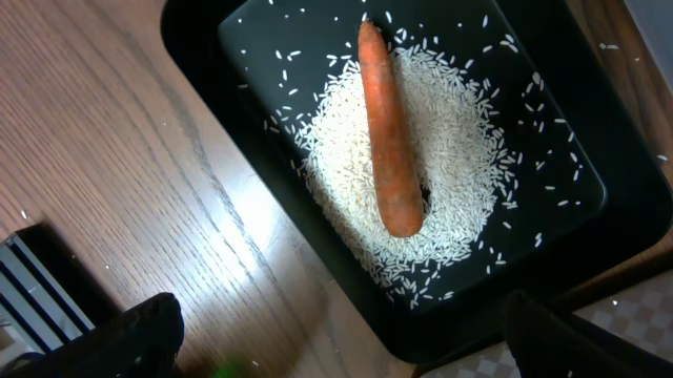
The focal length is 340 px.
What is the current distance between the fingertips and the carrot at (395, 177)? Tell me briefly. 4.9 inches.
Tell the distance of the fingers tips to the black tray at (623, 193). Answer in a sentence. It measures 8.5 inches.
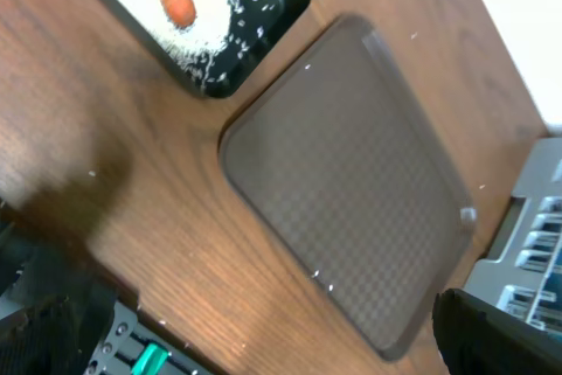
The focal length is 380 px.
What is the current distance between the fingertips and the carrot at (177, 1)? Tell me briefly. 13.0 inches.
